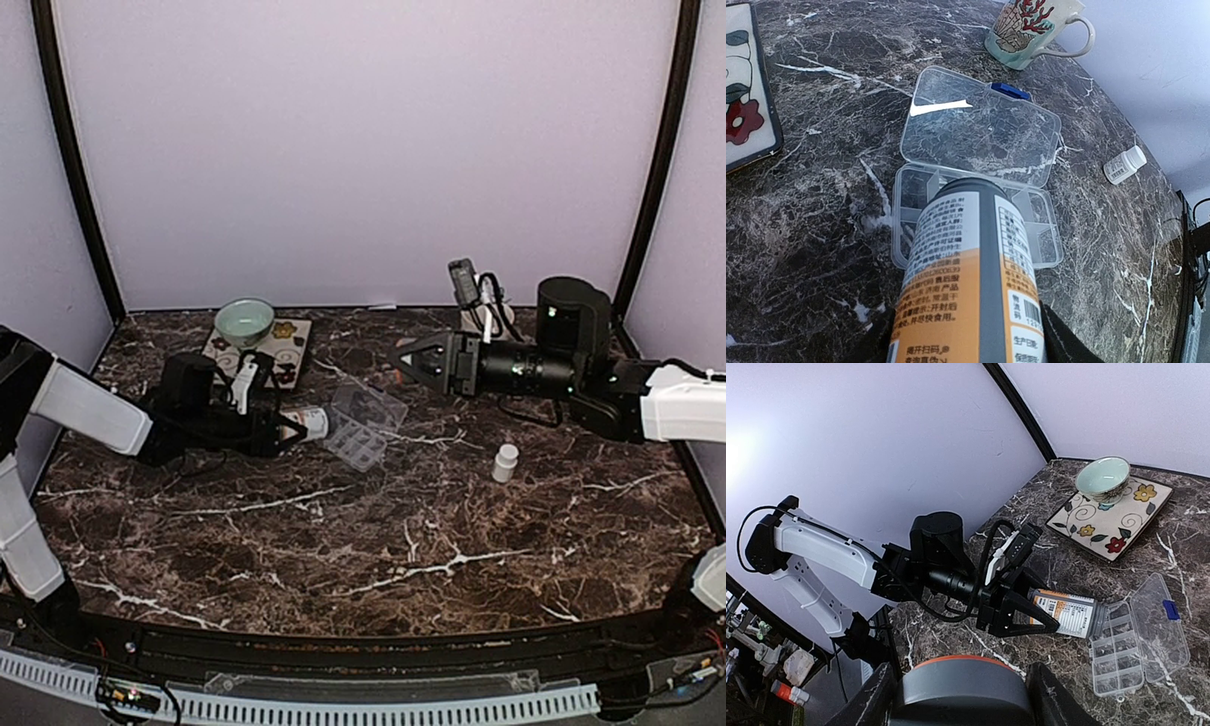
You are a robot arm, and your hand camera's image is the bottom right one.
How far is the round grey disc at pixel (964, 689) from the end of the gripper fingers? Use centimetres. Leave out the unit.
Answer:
2.3
